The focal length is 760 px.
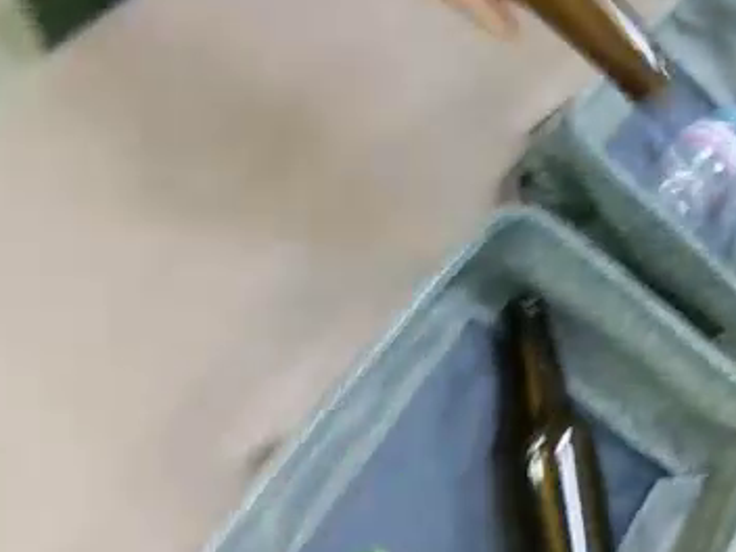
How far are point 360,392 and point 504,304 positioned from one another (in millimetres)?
108

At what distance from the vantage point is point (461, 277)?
0.46 m

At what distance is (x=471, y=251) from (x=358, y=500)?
5.86 inches

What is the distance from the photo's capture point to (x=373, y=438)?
16.52 inches

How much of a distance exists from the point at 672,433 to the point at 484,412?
123 millimetres

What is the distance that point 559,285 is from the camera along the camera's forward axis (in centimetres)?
43.0

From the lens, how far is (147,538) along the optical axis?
0.38 metres

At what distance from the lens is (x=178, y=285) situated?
45.0 centimetres

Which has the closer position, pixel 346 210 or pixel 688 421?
pixel 688 421

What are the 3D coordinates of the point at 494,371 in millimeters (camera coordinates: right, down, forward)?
(77, 58, 454)

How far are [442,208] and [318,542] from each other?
23.9cm

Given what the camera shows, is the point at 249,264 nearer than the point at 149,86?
Yes

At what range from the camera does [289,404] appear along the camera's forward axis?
43.1 cm

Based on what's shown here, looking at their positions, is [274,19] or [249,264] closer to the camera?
[249,264]

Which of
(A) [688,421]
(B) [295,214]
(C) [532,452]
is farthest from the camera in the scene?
(B) [295,214]

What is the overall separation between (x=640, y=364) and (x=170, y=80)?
0.37 meters

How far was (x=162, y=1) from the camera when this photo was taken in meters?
0.55

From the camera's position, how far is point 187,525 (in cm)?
38.8

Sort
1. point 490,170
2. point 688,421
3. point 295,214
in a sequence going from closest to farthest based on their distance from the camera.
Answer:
point 688,421 < point 295,214 < point 490,170

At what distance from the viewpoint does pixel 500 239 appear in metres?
0.43

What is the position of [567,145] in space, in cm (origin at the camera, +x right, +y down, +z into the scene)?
(12.0, -8.2, 45.0)

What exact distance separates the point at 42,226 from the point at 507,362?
299 millimetres

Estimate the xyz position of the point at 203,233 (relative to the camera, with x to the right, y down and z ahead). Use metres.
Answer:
(-0.103, -0.028, 0.468)
